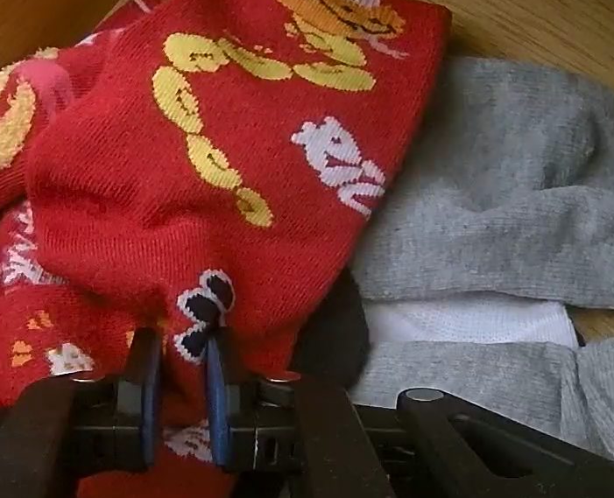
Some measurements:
the surface at (x=331, y=120) range from camera:
162 mm.
the surface at (x=566, y=261) z distance from camera:
154 mm.
the surface at (x=128, y=459) distance from the surface at (x=331, y=120):
101 mm.
camera distance the surface at (x=128, y=165) minus the surface at (x=128, y=459):
65 mm.
direct distance the surface at (x=222, y=75)–the surface at (x=356, y=360):
78 mm.
camera-to-surface at (x=19, y=160) distance:
167 mm.
